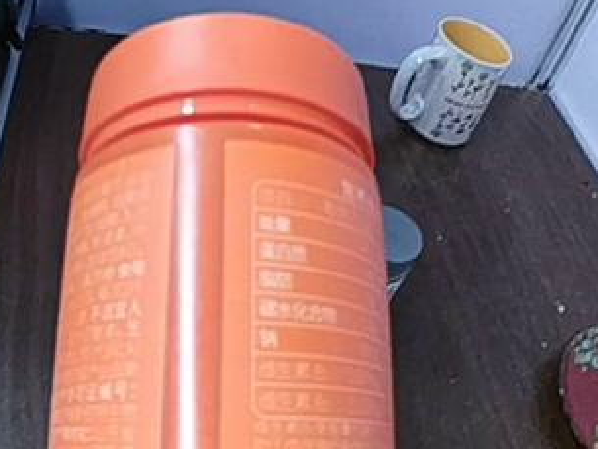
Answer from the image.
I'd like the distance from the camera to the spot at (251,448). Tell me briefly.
Approximately 7.4 centimetres.
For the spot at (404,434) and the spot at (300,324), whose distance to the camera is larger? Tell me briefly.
Looks like the spot at (404,434).
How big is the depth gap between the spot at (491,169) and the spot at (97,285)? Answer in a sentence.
It's 65.2 centimetres farther away.
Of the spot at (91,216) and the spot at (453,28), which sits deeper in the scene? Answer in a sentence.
That's the spot at (453,28).
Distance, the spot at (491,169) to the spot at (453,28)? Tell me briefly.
approx 16.3 centimetres
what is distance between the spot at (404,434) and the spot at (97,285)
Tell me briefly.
Close to 43.9 centimetres.
